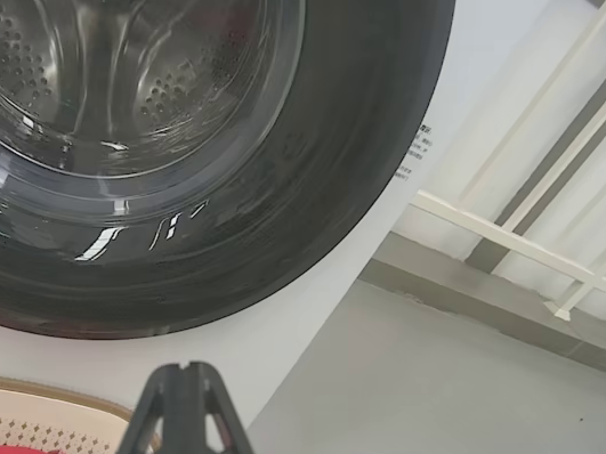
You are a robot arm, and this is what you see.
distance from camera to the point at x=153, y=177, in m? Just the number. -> 0.480
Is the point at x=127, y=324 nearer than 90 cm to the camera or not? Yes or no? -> yes
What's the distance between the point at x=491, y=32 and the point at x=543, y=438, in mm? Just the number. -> 1075
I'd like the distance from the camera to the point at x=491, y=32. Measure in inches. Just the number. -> 18.1
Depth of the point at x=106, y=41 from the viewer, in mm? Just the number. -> 431
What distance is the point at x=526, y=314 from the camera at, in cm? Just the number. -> 181.3
